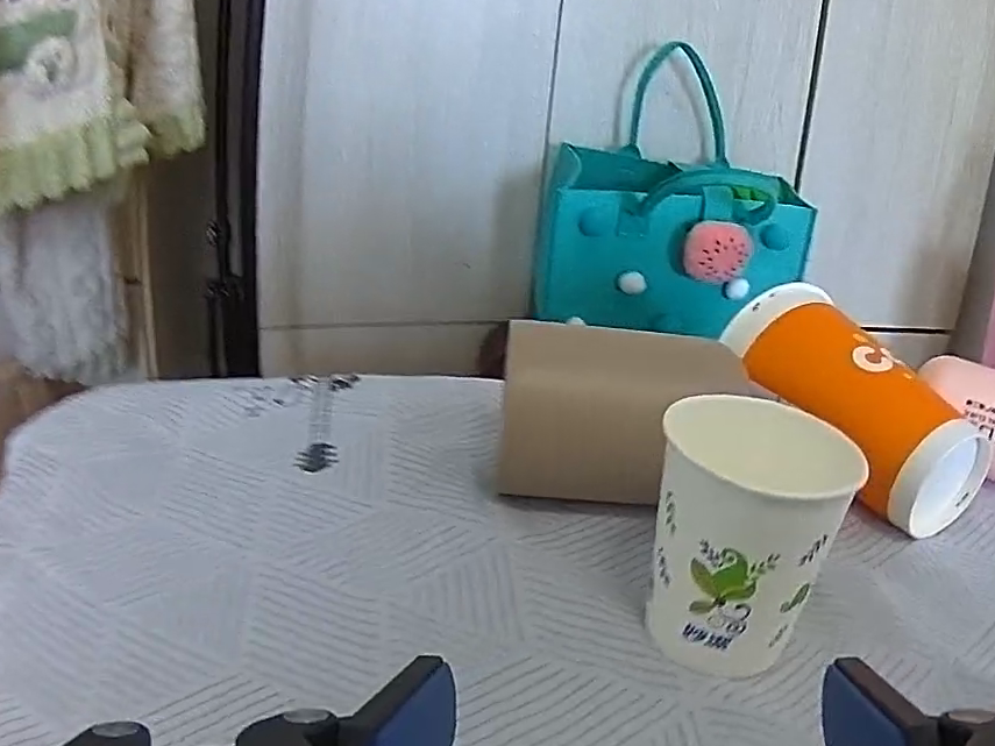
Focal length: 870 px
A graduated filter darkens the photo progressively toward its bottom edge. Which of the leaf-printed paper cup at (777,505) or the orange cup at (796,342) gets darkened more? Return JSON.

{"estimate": "the leaf-printed paper cup"}

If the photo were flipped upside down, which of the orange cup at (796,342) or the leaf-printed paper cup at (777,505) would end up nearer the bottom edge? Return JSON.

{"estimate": "the orange cup"}

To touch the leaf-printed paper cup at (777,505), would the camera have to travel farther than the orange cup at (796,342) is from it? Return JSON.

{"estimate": "no"}

